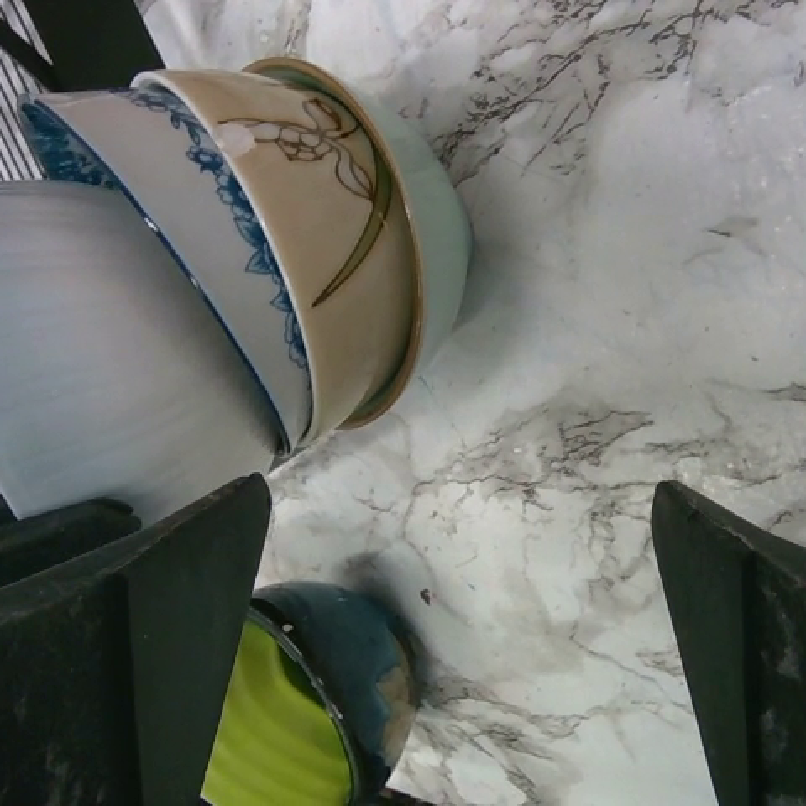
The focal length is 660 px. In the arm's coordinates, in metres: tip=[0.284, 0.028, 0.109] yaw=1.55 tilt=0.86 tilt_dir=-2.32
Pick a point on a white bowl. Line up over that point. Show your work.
White bowl: pixel (98, 378)
Where the gripper would land: (657, 389)
Offset right in the picture ≈ -0.056 m
Offset up in the picture ≈ 0.029 m
Picture right, in the arm's axes = (cos(yaw), sin(yaw)) = (cos(1.55), sin(1.55)) = (0.021, 1.000)
Picture up, in the arm's axes = (-sin(yaw), cos(yaw)) = (-1.000, 0.021)
Move = offset right × picture right + offset up × picture up = -0.056 × (0.021, 1.000) + 0.029 × (-1.000, 0.021) = (-0.030, -0.055) m
Target = tip + move = (0.284, 0.028) + (-0.030, -0.055) = (0.254, -0.027) m
Length of the move = √((-0.030)² + (-0.055)²) = 0.063 m
Already lined up (within 0.02 m)? 0.063 ≥ 0.02, so no
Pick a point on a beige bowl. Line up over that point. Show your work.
Beige bowl: pixel (321, 192)
Where the gripper would land: (657, 389)
Offset right in the picture ≈ -0.049 m
Offset up in the picture ≈ 0.064 m
Picture right, in the arm's axes = (cos(yaw), sin(yaw)) = (cos(1.55), sin(1.55)) = (0.021, 1.000)
Picture up, in the arm's axes = (-sin(yaw), cos(yaw)) = (-1.000, 0.021)
Move = offset right × picture right + offset up × picture up = -0.049 × (0.021, 1.000) + 0.064 × (-1.000, 0.021) = (-0.065, -0.048) m
Target = tip + move = (0.284, 0.028) + (-0.065, -0.048) = (0.219, -0.020) m
Length of the move = √((-0.065)² + (-0.048)²) = 0.081 m
Already lined up (within 0.02 m)? 0.081 ≥ 0.02, so no
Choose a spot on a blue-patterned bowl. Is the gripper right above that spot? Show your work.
Blue-patterned bowl: pixel (131, 141)
Where the gripper would land: (657, 389)
Offset right in the picture ≈ -0.068 m
Offset up in the picture ≈ 0.077 m
Picture right, in the arm's axes = (cos(yaw), sin(yaw)) = (cos(1.55), sin(1.55)) = (0.021, 1.000)
Picture up, in the arm's axes = (-sin(yaw), cos(yaw)) = (-1.000, 0.021)
Move = offset right × picture right + offset up × picture up = -0.068 × (0.021, 1.000) + 0.077 × (-1.000, 0.021) = (-0.078, -0.066) m
Target = tip + move = (0.284, 0.028) + (-0.078, -0.066) = (0.206, -0.038) m
Length of the move = √((-0.078)² + (-0.066)²) = 0.102 m
Lined up (within 0.02 m)? 0.102 ≥ 0.02, so no
